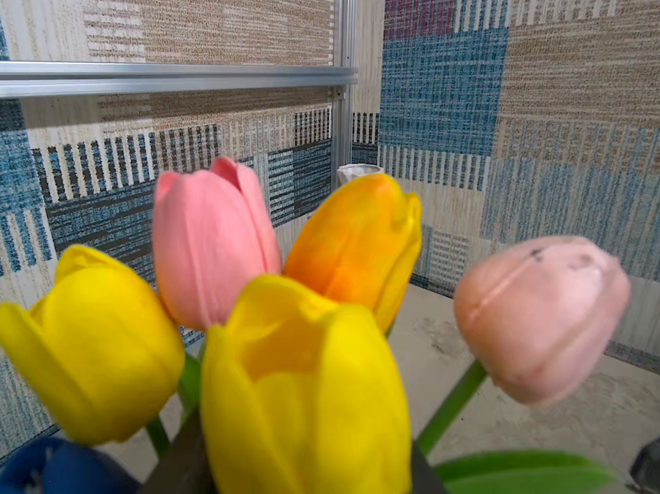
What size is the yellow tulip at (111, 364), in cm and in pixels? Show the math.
Actual size ≈ 3.7 cm
Edge pixels: (51, 289), (153, 416)
Size in pixels = sqrt((153 - 51)^2 + (416 - 289)^2) = 163 px
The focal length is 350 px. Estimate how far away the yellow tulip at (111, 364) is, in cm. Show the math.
Distance = focal length * actual size / size in pixels = 350 * 3.7 / 163 = 7.9 cm
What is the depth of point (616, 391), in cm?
44.8
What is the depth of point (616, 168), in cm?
49.4
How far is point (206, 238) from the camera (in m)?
0.087
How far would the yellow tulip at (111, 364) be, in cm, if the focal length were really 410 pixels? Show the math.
Distance = focal length * actual size / size in pixels = 410 * 3.7 / 163 = 9.3 cm
